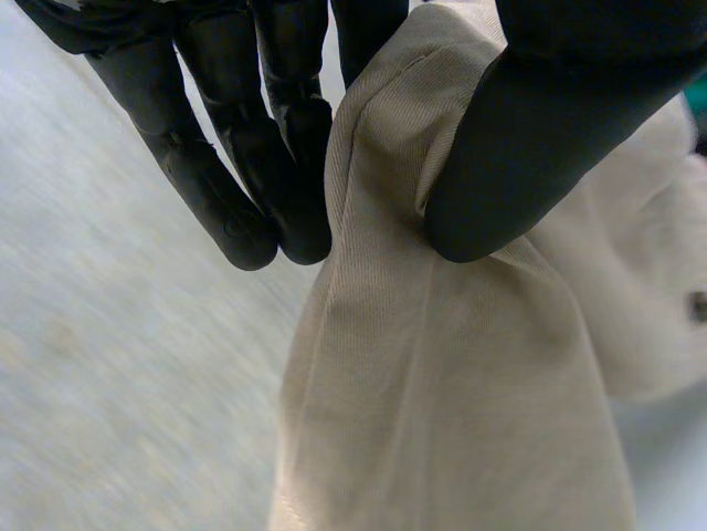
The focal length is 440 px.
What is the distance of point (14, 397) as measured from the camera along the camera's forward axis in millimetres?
532

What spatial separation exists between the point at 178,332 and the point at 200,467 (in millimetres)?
185

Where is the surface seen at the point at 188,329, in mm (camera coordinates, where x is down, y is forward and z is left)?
(84, 606, 233)

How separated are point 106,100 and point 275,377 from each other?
463mm

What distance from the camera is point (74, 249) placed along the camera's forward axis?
1.888 feet

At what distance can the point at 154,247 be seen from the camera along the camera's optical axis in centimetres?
60.7

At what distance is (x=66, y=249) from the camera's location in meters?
0.573

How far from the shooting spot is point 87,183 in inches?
23.26

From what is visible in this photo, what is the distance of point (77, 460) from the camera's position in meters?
0.543

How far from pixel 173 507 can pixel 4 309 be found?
1.094ft

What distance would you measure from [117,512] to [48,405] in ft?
0.533

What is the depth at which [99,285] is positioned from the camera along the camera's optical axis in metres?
0.580

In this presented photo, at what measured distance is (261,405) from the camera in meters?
0.621

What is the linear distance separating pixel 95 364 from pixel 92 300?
0.085 meters

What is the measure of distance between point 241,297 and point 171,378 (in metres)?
0.145

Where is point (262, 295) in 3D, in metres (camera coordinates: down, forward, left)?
(0.040, 0.643, 0.136)

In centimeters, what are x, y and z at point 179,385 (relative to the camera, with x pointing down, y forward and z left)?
(16.0, 59.3, 24.0)

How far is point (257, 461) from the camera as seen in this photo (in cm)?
60.8
